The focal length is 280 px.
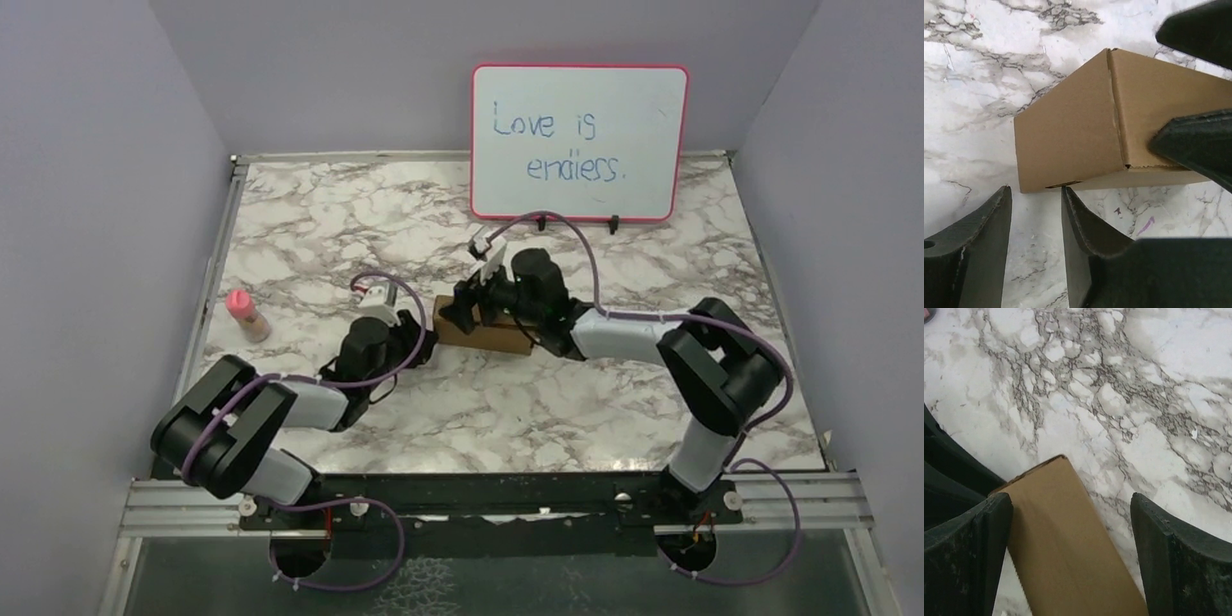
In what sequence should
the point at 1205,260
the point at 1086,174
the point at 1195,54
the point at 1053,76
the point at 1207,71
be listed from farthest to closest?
the point at 1207,71, the point at 1053,76, the point at 1195,54, the point at 1086,174, the point at 1205,260

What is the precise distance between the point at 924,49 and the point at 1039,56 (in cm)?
8.1

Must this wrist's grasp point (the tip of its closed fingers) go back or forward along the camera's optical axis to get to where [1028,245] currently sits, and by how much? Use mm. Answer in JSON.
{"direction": "forward", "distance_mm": 24}

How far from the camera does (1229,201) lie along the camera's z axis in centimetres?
32.4

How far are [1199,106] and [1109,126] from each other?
2.12 inches

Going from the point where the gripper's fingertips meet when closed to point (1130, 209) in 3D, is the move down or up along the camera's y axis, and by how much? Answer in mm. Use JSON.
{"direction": "down", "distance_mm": 25}

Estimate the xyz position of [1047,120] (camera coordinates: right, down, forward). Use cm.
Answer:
(-1.7, -1.8, 14.9)

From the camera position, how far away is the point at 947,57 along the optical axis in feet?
0.537

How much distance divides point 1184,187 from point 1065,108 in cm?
18.8

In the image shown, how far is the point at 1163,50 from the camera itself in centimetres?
30.7

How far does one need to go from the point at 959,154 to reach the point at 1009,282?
0.266 ft

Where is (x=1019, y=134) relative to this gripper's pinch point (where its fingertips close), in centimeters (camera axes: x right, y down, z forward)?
(-1.4, -3.3, 2.8)

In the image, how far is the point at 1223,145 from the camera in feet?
0.328

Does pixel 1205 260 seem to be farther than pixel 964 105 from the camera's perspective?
No

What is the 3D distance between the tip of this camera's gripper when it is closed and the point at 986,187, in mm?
36

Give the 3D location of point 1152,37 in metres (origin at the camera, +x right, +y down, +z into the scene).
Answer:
(0.077, -0.122, 0.300)

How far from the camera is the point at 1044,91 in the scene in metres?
0.203

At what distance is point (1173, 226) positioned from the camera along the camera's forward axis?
0.849 feet

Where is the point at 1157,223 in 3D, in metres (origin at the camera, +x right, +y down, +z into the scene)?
(0.068, 0.060, 0.247)

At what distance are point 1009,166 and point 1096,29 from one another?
153 mm

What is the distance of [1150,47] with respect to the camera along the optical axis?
0.965 ft

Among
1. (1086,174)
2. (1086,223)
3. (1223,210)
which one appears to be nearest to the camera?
(1086,223)

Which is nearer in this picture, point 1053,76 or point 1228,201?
point 1053,76

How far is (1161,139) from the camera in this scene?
106 mm

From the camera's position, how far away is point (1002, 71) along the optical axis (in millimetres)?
185

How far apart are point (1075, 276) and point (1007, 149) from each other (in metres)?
0.115

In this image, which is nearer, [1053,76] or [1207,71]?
[1053,76]
